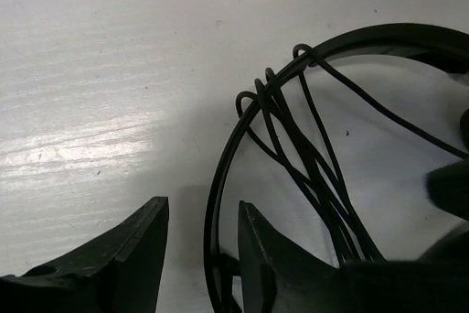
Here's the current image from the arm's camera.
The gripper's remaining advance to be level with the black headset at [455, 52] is 43 mm.
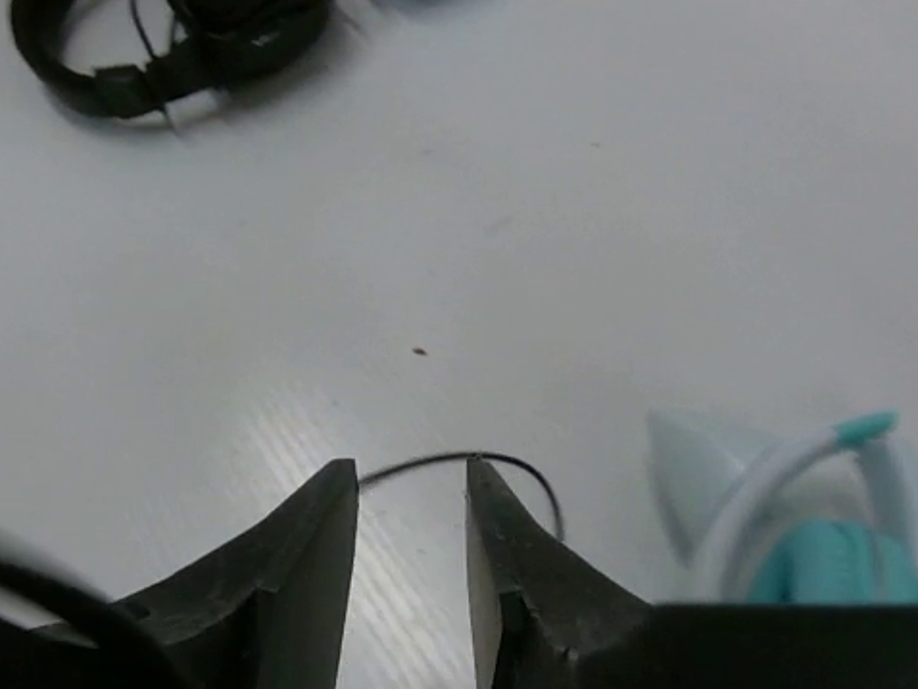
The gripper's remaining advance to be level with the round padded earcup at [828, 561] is 22 mm.
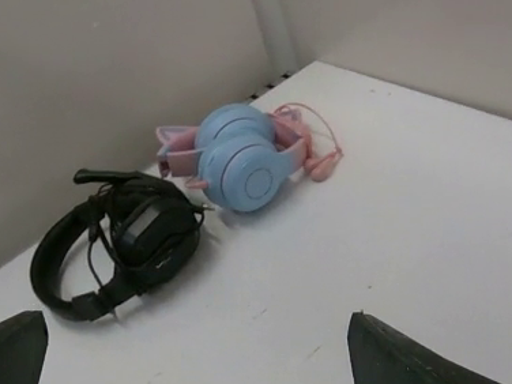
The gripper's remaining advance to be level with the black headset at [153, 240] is 248 mm.
